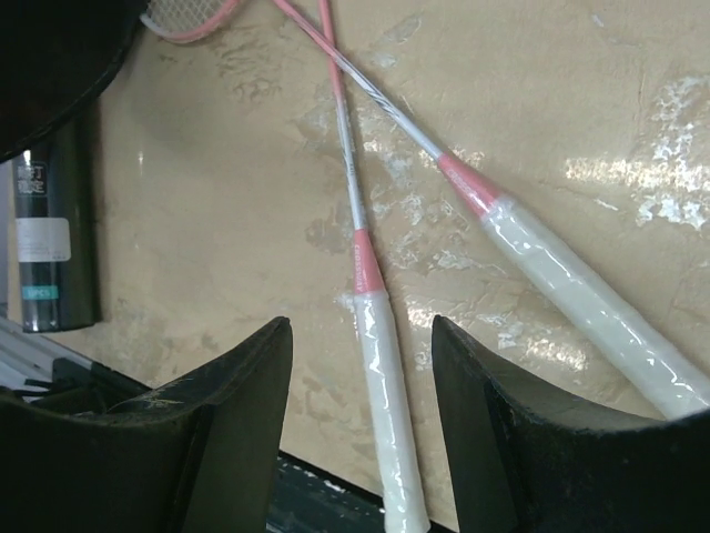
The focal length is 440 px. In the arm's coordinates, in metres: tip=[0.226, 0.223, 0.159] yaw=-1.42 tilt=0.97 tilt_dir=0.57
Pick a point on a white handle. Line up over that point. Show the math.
White handle: at (405, 511)
Going straight down, the gripper lands at: (481, 298)
Offset right in the picture: about -0.044 m
Offset up in the picture: about -0.141 m
Picture right, in the arm's axes = (cos(yaw), sin(yaw)) = (cos(-1.42), sin(-1.42)) = (0.150, -0.989)
Picture up, in the arm's axes = (-sin(yaw), cos(yaw)) = (0.989, 0.150)
Move = offset right * picture right + offset up * picture up = -0.044 * (0.150, -0.989) + (-0.141) * (0.989, 0.150) = (-0.146, 0.022) m
New position = tip + move = (0.226, 0.223) + (-0.146, 0.022) = (0.080, 0.245) m
Length of the move = sqrt((-0.146)^2 + 0.022^2) = 0.148 m
Lined up before the move (within 0.02 m)? 0.148 >= 0.02, so no
